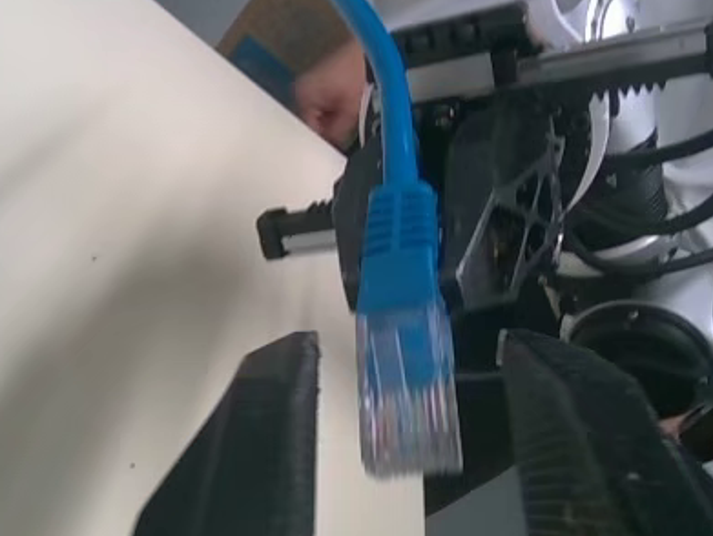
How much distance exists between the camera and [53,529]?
0.649 feet

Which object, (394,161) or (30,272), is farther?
(30,272)

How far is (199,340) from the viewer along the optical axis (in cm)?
30.7

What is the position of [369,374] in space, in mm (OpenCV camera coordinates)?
(2, 14, 93)

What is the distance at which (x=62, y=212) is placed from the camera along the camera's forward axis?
305mm

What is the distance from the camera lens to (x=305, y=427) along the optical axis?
7.8cm

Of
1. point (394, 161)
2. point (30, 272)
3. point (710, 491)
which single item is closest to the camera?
point (710, 491)

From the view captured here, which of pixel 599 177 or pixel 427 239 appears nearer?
pixel 427 239

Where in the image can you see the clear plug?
(407, 391)

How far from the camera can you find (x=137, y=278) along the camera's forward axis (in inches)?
12.14

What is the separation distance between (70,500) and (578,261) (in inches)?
8.53

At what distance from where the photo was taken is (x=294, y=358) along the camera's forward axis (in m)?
0.091

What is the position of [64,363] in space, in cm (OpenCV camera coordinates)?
(-10.0, 3.3, 24.5)

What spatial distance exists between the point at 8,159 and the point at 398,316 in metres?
0.264

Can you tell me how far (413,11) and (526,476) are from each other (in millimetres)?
117

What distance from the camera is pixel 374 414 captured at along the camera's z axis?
0.301 feet

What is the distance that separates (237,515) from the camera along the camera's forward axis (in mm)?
64

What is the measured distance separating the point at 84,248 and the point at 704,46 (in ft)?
0.784
